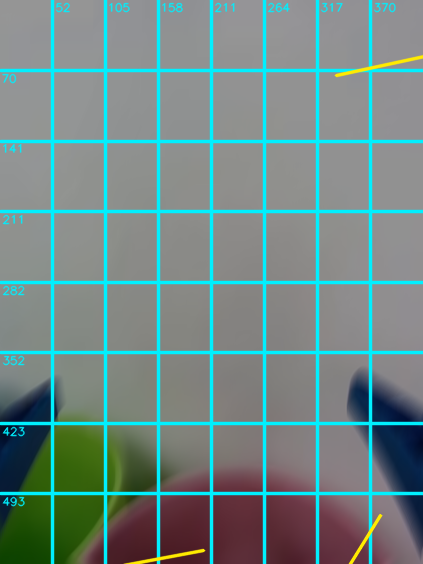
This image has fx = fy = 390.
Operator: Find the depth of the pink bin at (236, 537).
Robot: roughly 246 millimeters
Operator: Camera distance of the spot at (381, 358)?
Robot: roughly 194 millimeters
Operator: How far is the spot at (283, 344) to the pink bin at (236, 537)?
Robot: roughly 133 millimeters
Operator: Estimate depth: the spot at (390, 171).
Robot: roughly 165 millimeters
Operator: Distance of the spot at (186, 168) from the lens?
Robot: roughly 212 millimeters
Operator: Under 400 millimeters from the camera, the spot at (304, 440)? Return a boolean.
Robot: true
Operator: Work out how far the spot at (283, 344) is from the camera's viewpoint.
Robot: roughly 220 millimeters
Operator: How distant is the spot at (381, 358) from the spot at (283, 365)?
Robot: roughly 54 millimeters
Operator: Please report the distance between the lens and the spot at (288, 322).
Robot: roughly 214 millimeters
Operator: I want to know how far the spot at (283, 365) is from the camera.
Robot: roughly 225 millimeters
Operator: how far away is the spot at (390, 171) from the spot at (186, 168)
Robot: roughly 102 millimeters
